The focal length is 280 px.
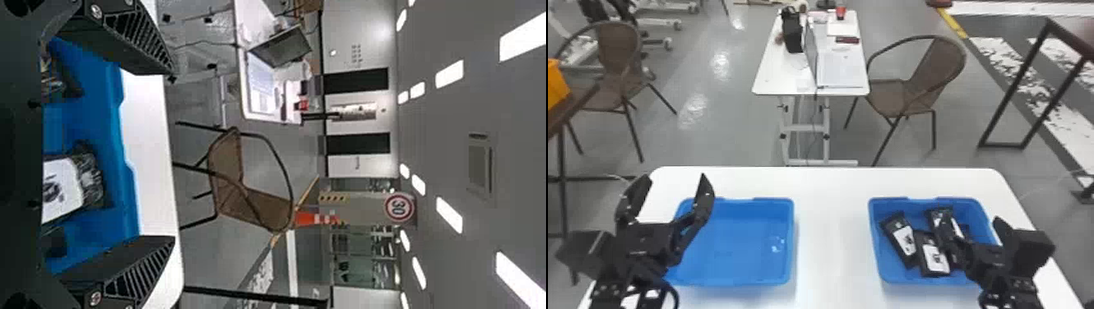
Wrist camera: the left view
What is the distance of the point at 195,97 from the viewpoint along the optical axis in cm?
204.4

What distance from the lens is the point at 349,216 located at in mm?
5704

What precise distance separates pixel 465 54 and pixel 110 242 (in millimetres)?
4867

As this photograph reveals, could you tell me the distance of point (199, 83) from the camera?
2.108 m

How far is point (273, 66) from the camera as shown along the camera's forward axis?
1408 millimetres

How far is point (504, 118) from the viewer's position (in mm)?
3001

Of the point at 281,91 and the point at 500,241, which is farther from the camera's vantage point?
the point at 500,241

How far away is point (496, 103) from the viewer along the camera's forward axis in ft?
10.358

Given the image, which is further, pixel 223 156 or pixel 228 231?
pixel 228 231

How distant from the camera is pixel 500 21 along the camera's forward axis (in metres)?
3.057

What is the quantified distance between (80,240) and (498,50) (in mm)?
4064

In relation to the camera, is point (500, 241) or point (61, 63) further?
point (500, 241)

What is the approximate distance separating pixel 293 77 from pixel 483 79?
124.95 inches

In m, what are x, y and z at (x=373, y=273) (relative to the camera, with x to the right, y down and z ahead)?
(2.423, 3.043, 7.027)

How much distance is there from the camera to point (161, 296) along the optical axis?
0.510 metres

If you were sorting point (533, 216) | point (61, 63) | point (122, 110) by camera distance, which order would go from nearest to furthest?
point (61, 63)
point (122, 110)
point (533, 216)

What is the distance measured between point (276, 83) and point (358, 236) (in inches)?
255.00

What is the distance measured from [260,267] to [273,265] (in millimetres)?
379

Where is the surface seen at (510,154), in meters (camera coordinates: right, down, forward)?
(2.436, 0.018, 2.887)

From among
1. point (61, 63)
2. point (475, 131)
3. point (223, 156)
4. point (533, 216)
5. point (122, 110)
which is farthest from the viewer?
point (475, 131)

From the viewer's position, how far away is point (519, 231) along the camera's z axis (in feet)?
8.913

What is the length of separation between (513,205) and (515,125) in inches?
31.97

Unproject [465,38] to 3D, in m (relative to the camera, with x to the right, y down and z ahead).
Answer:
(2.658, -1.629, 3.903)
